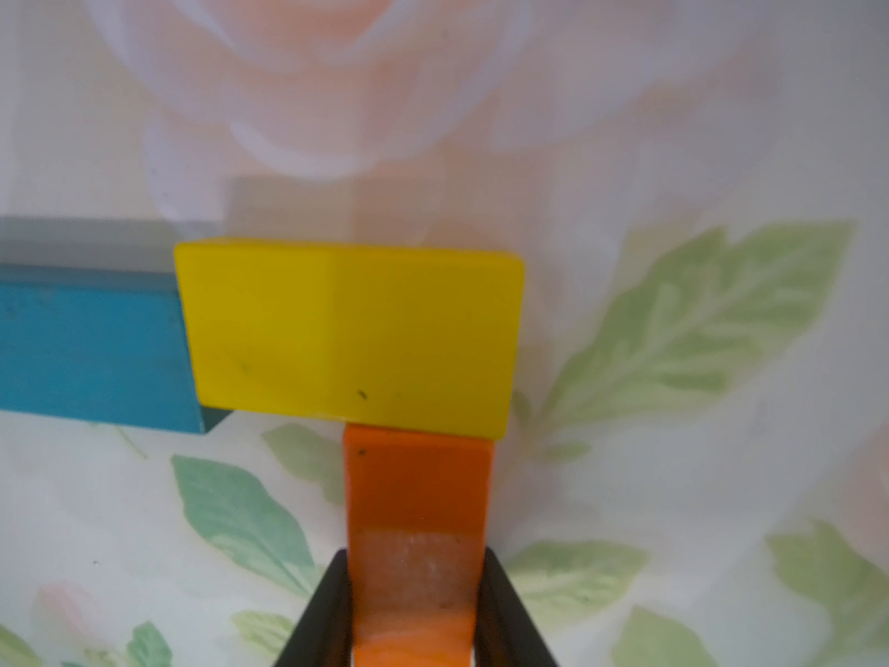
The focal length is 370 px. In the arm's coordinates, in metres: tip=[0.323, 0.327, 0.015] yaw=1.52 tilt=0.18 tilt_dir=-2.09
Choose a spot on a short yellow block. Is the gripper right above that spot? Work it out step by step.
Short yellow block: at (351, 329)
Going straight down, the gripper lands at: (417, 554)
Error right in the image ≈ -0.010 m
Error up in the image ≈ 0.060 m
Image right, in the arm's axes = (cos(yaw), sin(yaw)) = (cos(1.52), sin(1.52)) = (0.051, 0.999)
Image up, in the arm's axes = (-sin(yaw), cos(yaw)) = (-0.999, 0.051)
Move = error right × image right + error up × image up = -0.010 × (0.051, 0.999) + 0.060 × (-0.999, 0.051) = (-0.060, -0.007) m
New position = tip + move = (0.323, 0.327) + (-0.060, -0.007) = (0.263, 0.320) m
Length of the move = √((-0.060)² + (-0.007)²) = 0.060 m
Lined up (within 0.02 m)? 0.060 ≥ 0.02, so no
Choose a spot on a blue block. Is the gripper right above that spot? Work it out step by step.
Blue block: at (40, 340)
Going straight down, the gripper lands at: (417, 554)
Error right in the image ≈ -0.077 m
Error up in the image ≈ 0.053 m
Image right, in the arm's axes = (cos(yaw), sin(yaw)) = (cos(1.52), sin(1.52)) = (0.051, 0.999)
Image up, in the arm's axes = (-sin(yaw), cos(yaw)) = (-0.999, 0.051)
Move = error right × image right + error up × image up = -0.077 × (0.051, 0.999) + 0.053 × (-0.999, 0.051) = (-0.057, -0.074) m
New position = tip + move = (0.323, 0.327) + (-0.057, -0.074) = (0.266, 0.253) m
Length of the move = √((-0.057)² + (-0.074)²) = 0.093 m
Lined up (within 0.02 m)? 0.093 ≥ 0.02, so no
